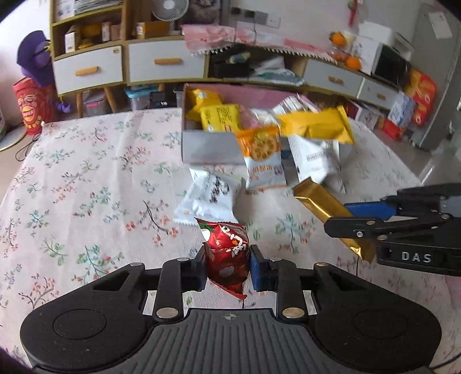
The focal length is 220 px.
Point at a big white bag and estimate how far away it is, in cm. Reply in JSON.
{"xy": [313, 158], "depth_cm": 23.5}
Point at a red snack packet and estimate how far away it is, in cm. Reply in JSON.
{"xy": [227, 247], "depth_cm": 12.8}
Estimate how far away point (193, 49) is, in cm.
79.6
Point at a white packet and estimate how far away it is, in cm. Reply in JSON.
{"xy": [207, 198], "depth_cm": 21.4}
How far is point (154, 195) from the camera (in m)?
0.229
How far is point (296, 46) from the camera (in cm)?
90.5
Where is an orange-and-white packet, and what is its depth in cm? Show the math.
Pixel: (264, 160)
Endpoints: (256, 127), (264, 188)
Apparent size = √((264 − 256)² + (188 − 127)²) = 62 px
True size ≈ 7.1 cm
Depth = focal length × true size / apparent size = 220 × 7.1 / 62 = 25.2 cm
